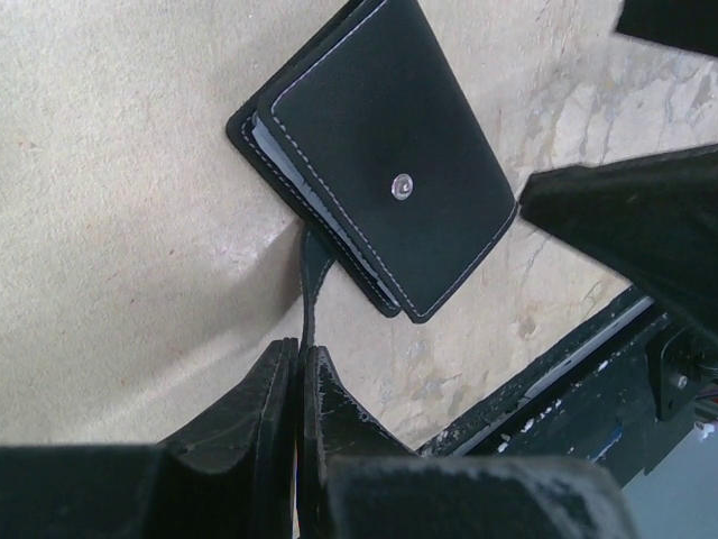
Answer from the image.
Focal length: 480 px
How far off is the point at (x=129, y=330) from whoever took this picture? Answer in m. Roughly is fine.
The depth is 0.15 meters.
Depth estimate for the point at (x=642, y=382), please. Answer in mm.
It's about 340 millimeters away.
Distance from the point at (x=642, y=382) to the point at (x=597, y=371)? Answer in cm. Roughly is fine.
I get 6 centimeters.
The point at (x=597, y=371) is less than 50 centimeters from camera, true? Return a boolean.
True
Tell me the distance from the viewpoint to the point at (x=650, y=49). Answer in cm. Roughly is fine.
It's 27 centimeters away.
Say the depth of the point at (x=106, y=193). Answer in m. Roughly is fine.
Its depth is about 0.14 meters.
